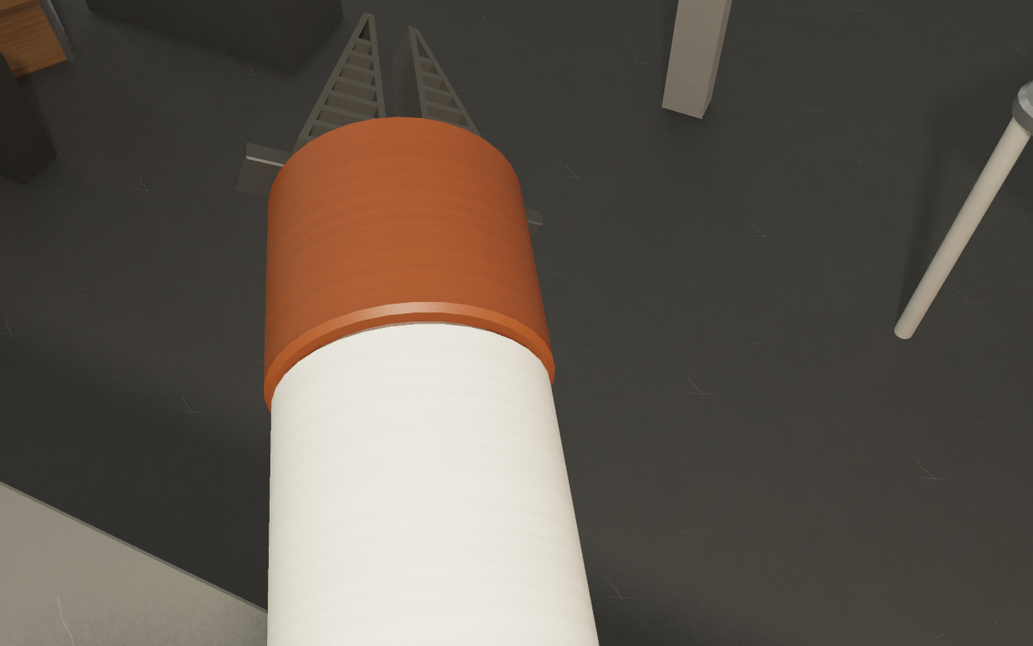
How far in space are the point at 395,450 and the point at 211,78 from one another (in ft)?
5.83

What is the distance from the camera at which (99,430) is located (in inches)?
52.95

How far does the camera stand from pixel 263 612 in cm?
47.4

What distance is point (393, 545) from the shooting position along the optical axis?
0.17 metres

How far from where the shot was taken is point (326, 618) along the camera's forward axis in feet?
0.55

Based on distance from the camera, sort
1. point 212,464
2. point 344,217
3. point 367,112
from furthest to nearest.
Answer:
point 212,464 → point 367,112 → point 344,217

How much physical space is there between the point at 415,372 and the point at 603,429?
1166 mm

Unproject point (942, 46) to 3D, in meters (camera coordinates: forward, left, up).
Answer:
(1.842, -0.842, 0.547)

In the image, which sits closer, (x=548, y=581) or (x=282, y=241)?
(x=548, y=581)

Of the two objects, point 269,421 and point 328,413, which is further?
point 269,421

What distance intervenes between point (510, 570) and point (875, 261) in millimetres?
1479

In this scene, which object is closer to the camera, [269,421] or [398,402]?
[398,402]

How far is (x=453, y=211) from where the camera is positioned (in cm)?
22.1

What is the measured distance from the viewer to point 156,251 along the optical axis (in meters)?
1.54

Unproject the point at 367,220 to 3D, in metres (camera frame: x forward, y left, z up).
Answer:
(0.216, 0.035, 0.024)

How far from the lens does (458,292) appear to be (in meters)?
0.21

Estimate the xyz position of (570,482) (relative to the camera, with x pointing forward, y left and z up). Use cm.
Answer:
(129.4, -7.6, -22.2)

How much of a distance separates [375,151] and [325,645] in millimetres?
118

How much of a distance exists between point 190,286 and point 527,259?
53.94 inches

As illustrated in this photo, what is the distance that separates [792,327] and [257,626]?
1.14 m

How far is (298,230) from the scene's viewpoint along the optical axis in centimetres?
22.5

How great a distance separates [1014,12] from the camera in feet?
6.25

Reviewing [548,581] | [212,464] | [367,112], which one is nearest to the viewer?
[548,581]
